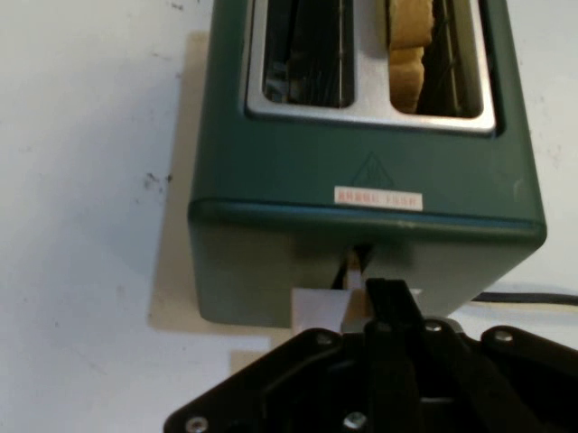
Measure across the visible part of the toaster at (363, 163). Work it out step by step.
Actual size ~ 12.3 cm
Opposite edges: (196, 163), (534, 163)
Apparent size = 534 - 196 = 338 px
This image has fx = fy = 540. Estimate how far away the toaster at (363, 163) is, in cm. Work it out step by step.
Depth = focal length * actual size / apparent size = 540 * 12.3 / 338 = 19.7 cm
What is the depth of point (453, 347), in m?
0.123
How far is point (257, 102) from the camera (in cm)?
19.9
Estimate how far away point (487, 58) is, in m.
0.222
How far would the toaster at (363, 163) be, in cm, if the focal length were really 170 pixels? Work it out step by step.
Depth = focal length * actual size / apparent size = 170 * 12.3 / 338 = 6.2 cm
